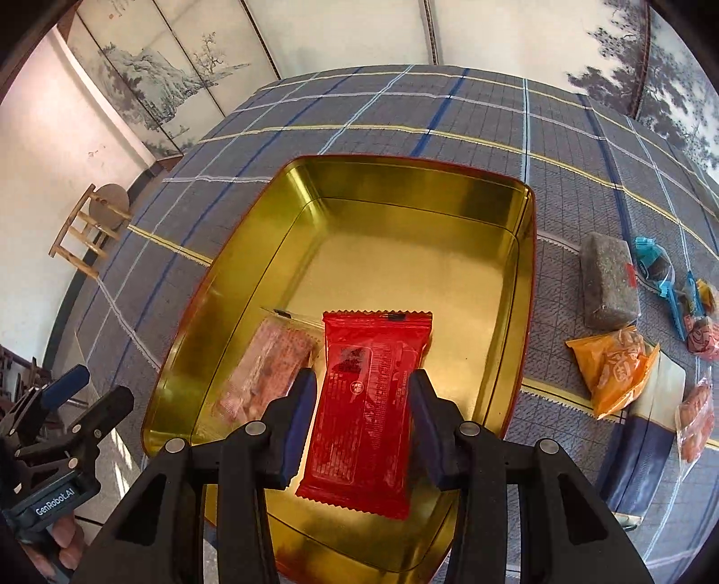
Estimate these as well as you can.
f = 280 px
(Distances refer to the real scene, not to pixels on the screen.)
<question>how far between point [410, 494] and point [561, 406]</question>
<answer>~9.9 centimeters</answer>
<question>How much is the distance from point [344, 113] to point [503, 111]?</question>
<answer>~20.7 centimeters</answer>
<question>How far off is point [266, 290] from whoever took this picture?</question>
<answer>~19.9 centimeters</answer>
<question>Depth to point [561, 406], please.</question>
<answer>~12.1 centimeters</answer>
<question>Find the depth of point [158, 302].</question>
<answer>~23.2 centimeters</answer>
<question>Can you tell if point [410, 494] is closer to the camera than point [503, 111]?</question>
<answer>Yes</answer>
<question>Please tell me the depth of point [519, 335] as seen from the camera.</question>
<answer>~11.0 centimeters</answer>
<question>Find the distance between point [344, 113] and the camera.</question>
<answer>~30.3 centimeters</answer>
